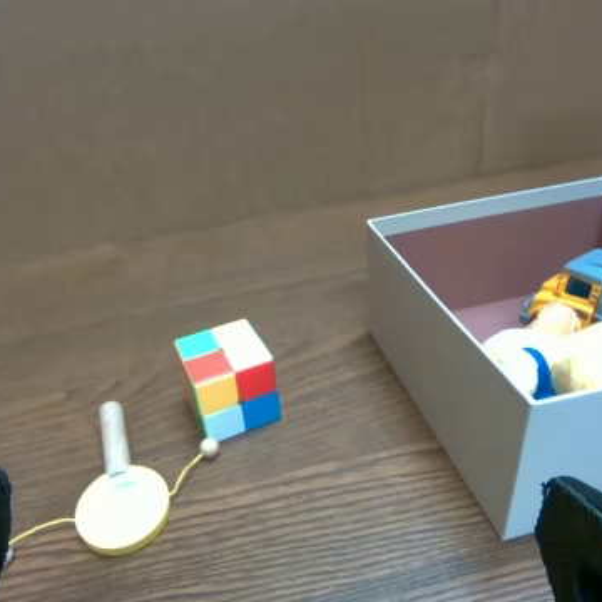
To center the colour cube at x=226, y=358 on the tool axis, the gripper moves 3.0 cm to the left and 10.0 cm down.
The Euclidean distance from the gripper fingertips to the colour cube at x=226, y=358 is 23.1 cm.
